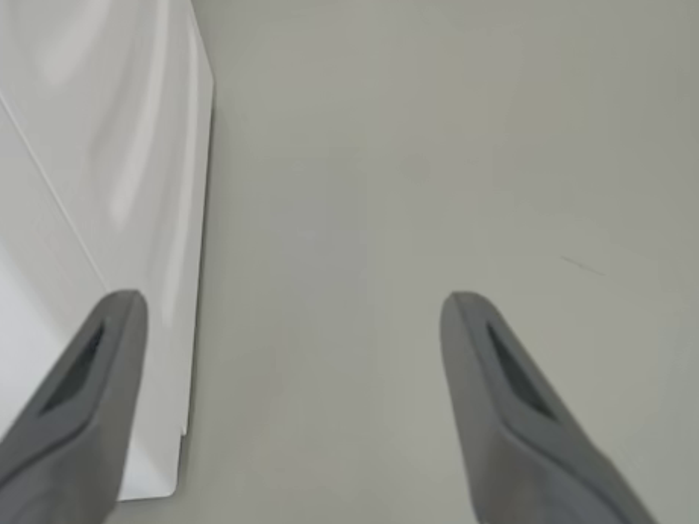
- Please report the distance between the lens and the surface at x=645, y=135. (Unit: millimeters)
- 589 millimeters.
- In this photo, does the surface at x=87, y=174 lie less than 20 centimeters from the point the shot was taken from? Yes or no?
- No.
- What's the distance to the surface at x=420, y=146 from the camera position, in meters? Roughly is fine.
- Close to 0.61 meters.
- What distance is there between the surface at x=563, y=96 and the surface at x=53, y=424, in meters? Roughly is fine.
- Estimated: 0.61 meters.
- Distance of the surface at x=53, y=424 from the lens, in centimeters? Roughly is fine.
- 8 centimeters from the camera.
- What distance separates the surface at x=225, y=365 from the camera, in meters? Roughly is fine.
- Around 0.50 meters.
